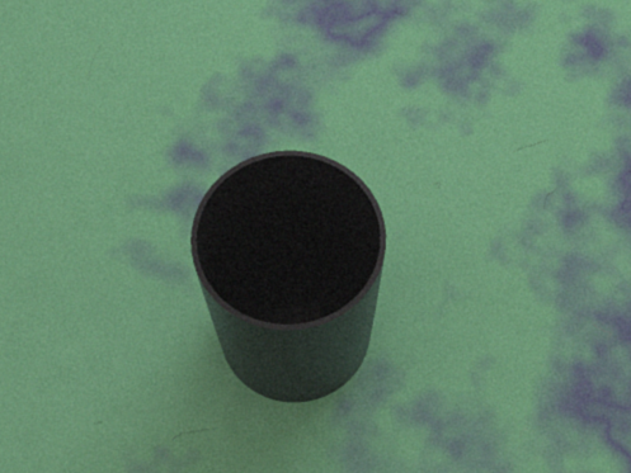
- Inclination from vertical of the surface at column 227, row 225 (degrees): 1
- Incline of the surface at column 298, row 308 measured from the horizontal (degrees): 0
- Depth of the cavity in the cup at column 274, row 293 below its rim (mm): 71
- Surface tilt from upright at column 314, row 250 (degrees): 1
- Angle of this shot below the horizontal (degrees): 67
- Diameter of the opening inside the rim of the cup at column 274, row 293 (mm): 47
